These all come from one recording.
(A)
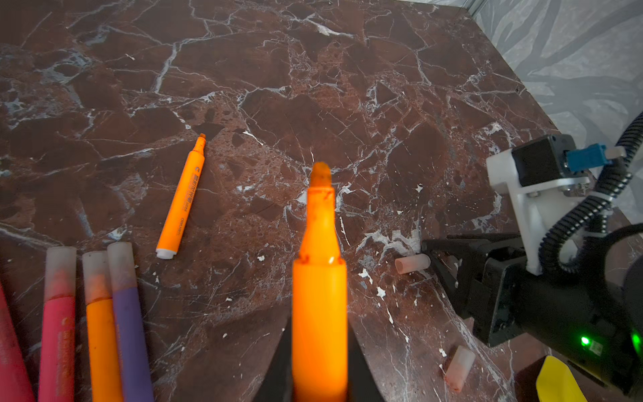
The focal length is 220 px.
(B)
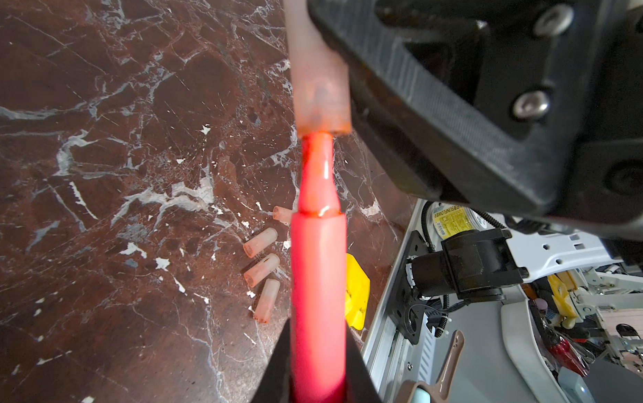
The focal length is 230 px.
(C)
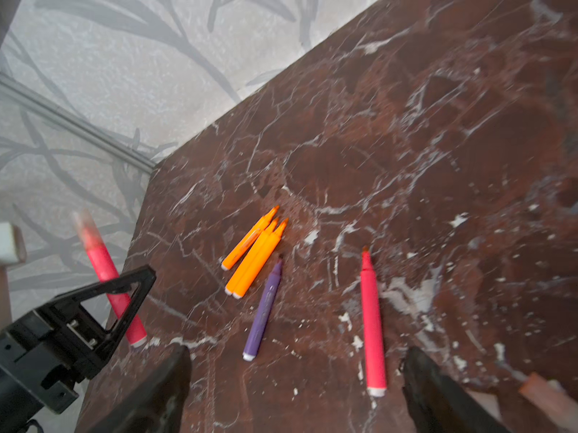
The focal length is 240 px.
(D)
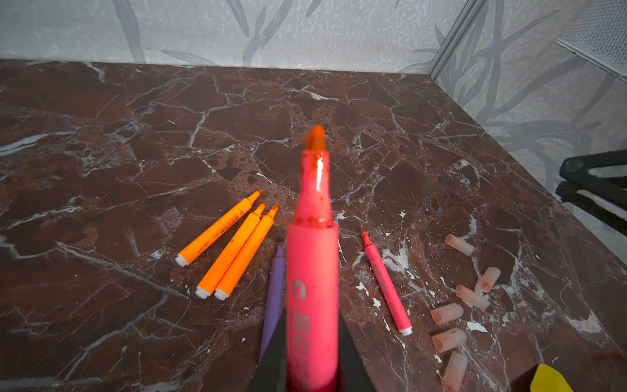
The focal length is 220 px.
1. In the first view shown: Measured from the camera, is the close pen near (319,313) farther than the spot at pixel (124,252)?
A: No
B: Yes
A: No
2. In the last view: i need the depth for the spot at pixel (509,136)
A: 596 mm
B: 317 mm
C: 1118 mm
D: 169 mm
A: 596 mm
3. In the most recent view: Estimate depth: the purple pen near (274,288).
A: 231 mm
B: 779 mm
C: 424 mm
A: 231 mm
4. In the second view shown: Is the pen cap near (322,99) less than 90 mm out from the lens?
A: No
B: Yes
B: Yes
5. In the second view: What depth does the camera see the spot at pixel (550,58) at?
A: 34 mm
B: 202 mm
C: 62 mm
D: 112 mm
C: 62 mm
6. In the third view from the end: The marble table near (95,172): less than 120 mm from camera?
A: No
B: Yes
A: No
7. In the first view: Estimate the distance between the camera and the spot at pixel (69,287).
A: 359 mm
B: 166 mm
B: 166 mm
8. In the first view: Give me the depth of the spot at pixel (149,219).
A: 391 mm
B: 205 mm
B: 205 mm
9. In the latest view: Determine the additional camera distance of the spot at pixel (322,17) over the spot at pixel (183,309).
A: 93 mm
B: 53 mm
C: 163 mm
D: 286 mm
D: 286 mm
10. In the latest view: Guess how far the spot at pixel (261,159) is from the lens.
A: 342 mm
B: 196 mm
A: 342 mm
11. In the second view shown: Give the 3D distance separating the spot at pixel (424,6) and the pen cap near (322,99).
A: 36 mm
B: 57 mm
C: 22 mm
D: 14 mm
A: 36 mm
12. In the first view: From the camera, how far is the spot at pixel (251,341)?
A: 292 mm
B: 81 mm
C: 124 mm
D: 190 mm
D: 190 mm
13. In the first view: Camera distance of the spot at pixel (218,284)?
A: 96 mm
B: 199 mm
B: 199 mm
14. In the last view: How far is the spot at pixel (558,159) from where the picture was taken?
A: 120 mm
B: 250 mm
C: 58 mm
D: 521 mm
D: 521 mm
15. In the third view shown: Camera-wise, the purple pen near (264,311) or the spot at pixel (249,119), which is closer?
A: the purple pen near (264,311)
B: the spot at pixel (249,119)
A: the purple pen near (264,311)
